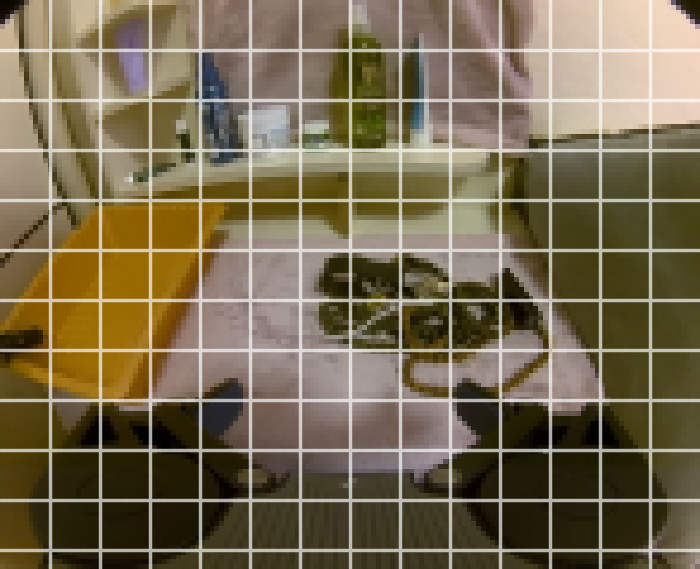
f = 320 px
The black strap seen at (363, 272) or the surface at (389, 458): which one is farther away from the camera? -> the black strap seen at (363, 272)
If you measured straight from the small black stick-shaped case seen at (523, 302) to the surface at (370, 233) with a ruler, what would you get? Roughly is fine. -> roughly 0.20 meters
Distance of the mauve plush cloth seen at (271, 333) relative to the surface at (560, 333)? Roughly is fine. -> roughly 0.26 meters
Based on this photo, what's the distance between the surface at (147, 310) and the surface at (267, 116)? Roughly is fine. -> roughly 0.25 meters
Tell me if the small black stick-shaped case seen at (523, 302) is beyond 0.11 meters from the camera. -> yes
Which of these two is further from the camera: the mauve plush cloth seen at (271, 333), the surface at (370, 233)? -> the surface at (370, 233)
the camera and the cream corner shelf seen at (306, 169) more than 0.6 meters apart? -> no
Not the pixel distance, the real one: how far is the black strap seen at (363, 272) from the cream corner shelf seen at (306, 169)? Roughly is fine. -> roughly 0.13 meters
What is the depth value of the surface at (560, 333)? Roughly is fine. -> roughly 0.25 meters
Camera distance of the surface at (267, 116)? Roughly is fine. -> roughly 0.31 meters
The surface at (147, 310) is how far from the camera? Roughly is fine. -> roughly 0.31 meters
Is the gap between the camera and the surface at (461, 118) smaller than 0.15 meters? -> no
